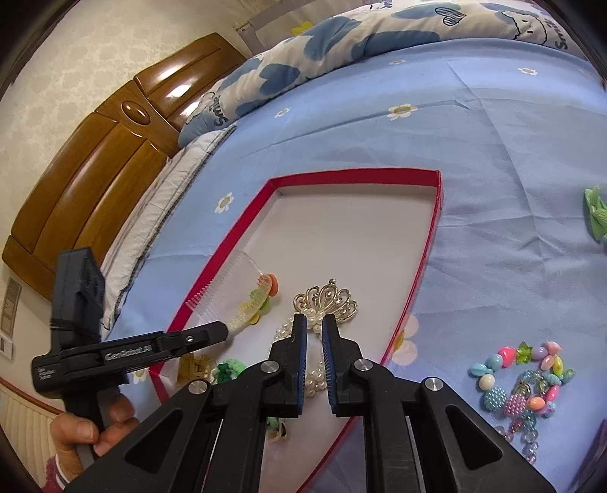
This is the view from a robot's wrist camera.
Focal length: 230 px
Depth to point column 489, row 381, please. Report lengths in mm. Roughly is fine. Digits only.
85

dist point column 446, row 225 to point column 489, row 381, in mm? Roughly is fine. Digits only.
117

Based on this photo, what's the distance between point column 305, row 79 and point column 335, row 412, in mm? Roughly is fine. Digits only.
820

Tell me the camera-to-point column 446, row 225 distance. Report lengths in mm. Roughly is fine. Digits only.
156

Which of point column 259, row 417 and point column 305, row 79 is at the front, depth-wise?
point column 259, row 417

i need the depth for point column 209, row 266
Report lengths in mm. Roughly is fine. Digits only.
247

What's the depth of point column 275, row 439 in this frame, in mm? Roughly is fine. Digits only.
119

